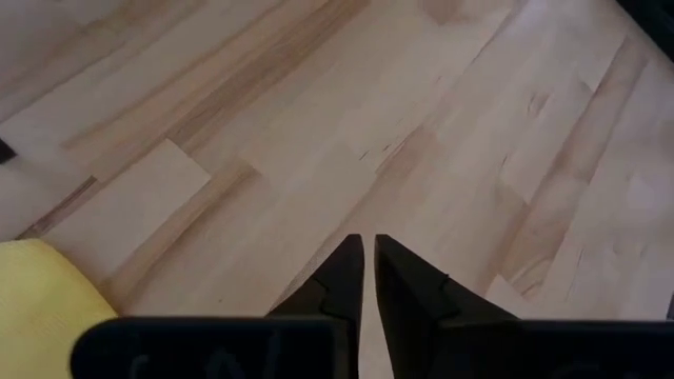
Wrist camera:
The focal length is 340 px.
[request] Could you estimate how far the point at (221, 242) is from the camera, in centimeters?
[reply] The point at (221, 242) sits about 24.0 centimeters away.
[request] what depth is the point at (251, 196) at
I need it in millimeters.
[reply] 254 millimeters, roughly.
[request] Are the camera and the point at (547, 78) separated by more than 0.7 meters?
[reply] No
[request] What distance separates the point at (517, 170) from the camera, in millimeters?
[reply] It's roughly 341 millimeters from the lens.
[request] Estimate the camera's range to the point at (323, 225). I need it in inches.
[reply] That's 10.5 inches.
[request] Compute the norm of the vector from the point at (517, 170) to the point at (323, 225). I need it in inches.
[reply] About 8.3 inches.
